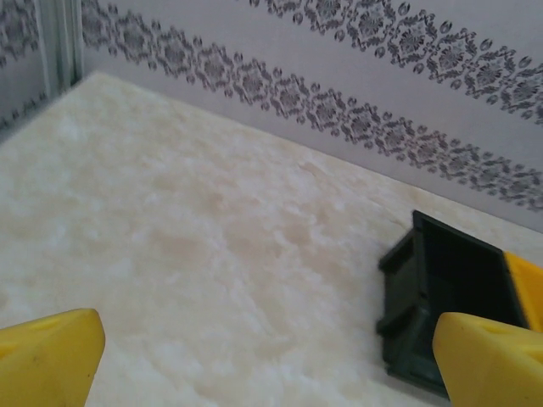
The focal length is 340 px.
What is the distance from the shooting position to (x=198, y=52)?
47.6cm

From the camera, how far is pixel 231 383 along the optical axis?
274 millimetres

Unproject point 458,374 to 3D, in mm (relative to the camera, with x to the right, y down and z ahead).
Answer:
(49, 43, 83)

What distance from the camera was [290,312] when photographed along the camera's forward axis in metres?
0.337

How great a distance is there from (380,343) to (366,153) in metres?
0.314

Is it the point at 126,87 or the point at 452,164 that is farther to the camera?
the point at 452,164

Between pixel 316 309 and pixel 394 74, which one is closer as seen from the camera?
pixel 316 309

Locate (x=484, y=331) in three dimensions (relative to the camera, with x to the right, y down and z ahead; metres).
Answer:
(0.051, 0.029, 0.077)

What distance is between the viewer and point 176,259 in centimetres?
33.7

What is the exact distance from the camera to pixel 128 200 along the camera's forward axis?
0.368 metres

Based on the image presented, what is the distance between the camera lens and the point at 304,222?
0.433 metres

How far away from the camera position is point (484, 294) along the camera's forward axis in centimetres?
37.7

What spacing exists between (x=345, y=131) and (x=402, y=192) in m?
0.144

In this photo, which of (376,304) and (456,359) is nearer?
(456,359)

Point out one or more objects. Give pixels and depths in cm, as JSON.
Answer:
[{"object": "black bin", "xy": [408, 289], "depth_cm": 32.6}]

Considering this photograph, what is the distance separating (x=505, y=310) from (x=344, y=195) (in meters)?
0.241

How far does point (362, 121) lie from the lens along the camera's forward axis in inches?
20.34

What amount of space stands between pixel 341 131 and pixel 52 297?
440mm
